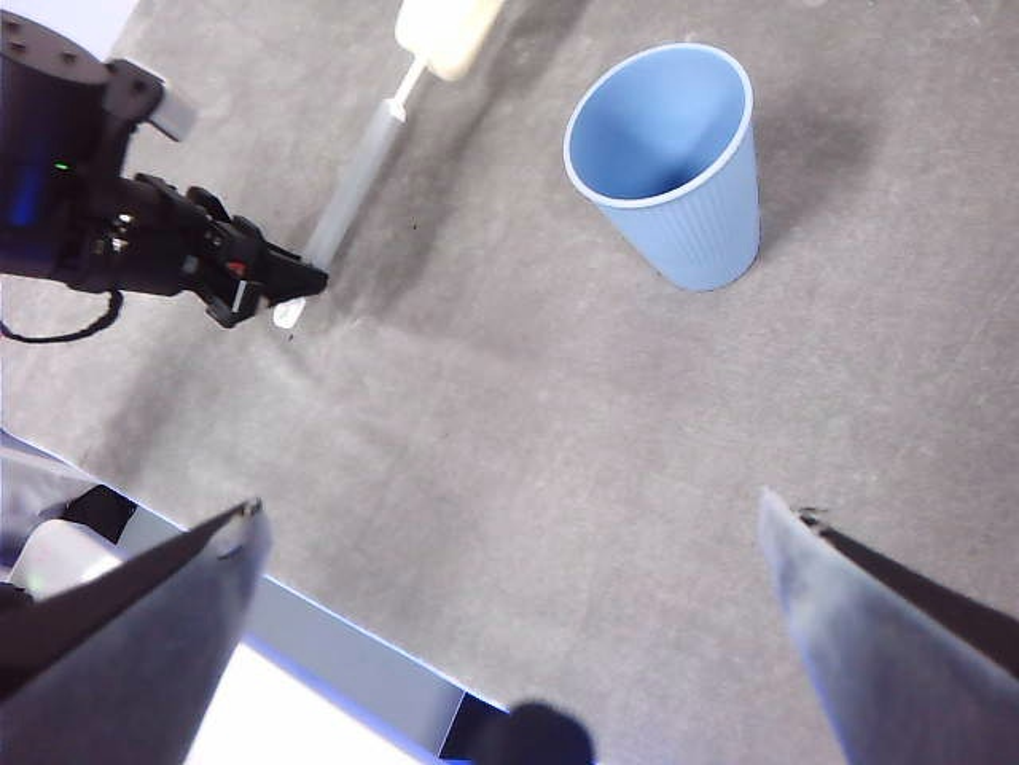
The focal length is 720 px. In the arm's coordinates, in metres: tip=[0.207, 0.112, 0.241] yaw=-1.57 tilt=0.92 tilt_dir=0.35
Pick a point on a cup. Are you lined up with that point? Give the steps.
Cup: pixel (659, 134)
Where the gripper would land, going straight down: (727, 656)
Offset right in the image ≈ 0.009 m (measured in the arm's xy plane; from this camera angle, the point appears left of the landing spot)
Offset up in the image ≈ 0.239 m
Image right, in the arm's axes = (cos(yaw), sin(yaw)) = (cos(-1.57), sin(-1.57)) = (0.001, -1.000)
Image up, in the arm's axes = (-sin(yaw), cos(yaw)) = (1.000, 0.001)
Move = offset right × image right + offset up × image up = 0.009 × (0.001, -1.000) + 0.239 × (1.000, 0.001) = (0.239, -0.009) m
Goal = tip + move = (0.207, 0.112) + (0.239, -0.009) = (0.446, 0.103) m
Distance to move = √(0.239² + (-0.009)²) = 0.239 m
Lined up (within 0.02 m)? 0.239 ≥ 0.02, so no
